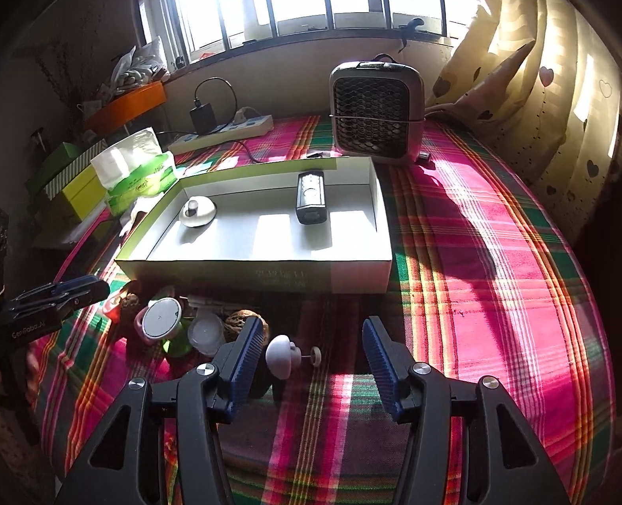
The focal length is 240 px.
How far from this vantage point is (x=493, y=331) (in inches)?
5.05

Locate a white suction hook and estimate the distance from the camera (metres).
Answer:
[198, 210], 0.244 metres

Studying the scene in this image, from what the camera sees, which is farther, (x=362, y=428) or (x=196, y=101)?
(x=196, y=101)

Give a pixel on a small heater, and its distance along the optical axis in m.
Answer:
(378,113), 0.242 m

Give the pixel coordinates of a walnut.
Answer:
[239,318]

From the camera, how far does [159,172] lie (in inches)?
12.62

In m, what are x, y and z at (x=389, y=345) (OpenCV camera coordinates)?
(0.032, 0.037, 0.090)

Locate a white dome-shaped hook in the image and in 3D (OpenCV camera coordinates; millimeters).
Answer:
(281, 354), at (-16, 55, 124)

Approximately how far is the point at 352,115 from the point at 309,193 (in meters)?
0.129

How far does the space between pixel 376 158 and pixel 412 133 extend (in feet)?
0.191

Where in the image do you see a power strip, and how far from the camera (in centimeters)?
(221, 131), 45.0 centimeters

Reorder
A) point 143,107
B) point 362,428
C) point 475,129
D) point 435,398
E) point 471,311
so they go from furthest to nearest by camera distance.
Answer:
point 143,107 → point 475,129 → point 471,311 → point 362,428 → point 435,398

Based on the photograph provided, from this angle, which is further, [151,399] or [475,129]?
[475,129]

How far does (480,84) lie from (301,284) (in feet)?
1.705

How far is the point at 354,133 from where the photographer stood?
275mm

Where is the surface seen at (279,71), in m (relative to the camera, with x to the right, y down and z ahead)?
(-0.077, -0.455, 0.486)

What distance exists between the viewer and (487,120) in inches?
14.95

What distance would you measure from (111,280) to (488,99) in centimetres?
71.1

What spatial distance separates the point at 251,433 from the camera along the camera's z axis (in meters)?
0.110

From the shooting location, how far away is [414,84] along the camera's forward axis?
0.201m

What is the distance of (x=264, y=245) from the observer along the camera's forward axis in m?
0.214

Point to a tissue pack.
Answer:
[132, 169]

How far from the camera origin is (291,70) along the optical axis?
18.92 inches
